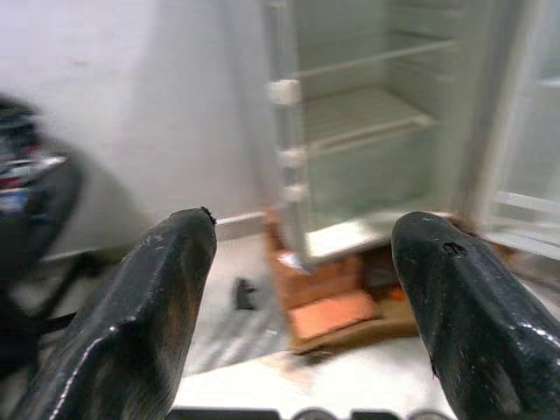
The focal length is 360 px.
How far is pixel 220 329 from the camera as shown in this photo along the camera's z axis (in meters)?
1.012

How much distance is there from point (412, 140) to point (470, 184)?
16.6cm

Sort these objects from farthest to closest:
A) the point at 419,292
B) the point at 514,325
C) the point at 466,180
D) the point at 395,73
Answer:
1. the point at 395,73
2. the point at 466,180
3. the point at 419,292
4. the point at 514,325

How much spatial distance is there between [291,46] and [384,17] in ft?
1.596

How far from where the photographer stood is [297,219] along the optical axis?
775 mm

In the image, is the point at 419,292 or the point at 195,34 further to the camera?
the point at 195,34

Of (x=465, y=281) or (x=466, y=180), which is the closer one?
(x=465, y=281)

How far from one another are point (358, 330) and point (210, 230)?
870 millimetres

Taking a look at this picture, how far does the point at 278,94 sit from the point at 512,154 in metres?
0.446

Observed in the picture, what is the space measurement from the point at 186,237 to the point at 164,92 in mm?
1019

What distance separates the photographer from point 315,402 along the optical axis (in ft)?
2.724

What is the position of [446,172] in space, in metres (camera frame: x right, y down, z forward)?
(0.414, -0.100, 0.889)

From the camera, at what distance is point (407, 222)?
0.096 metres

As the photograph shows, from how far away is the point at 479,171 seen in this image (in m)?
0.799

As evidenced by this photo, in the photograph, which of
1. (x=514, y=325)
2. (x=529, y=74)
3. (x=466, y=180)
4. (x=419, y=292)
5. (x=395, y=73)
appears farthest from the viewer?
(x=395, y=73)

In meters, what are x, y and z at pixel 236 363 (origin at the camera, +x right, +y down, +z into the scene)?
(-0.115, 0.391, 0.927)

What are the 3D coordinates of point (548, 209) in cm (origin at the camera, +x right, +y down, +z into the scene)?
(53.7, -0.7, 71.2)

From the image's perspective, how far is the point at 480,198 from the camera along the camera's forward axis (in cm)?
76.9

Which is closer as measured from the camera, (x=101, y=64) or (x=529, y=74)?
(x=529, y=74)

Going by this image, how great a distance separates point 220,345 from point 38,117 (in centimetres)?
79.6

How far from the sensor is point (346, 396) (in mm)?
830

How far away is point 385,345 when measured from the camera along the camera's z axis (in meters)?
0.916

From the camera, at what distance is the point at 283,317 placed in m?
1.001
